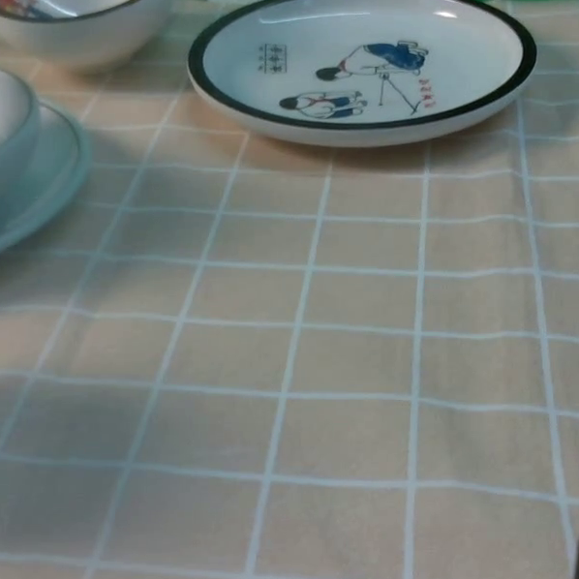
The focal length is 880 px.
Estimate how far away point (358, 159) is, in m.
0.45
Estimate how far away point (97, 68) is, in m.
0.52
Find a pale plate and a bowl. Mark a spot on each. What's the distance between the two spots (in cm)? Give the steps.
Pale plate: at (328, 71), depth: about 51.3 cm
Bowl: at (79, 32), depth: about 47.6 cm
Offset in the image plane: about 13.5 cm
Depth offset = 51.3 - 47.6 = 3.7 cm
Straight-line distance = sqrt(offset in the image plane^2 + depth offset^2) = sqrt(13.5^2 + 3.7^2) = 14.0 cm
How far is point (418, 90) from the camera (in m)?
0.49
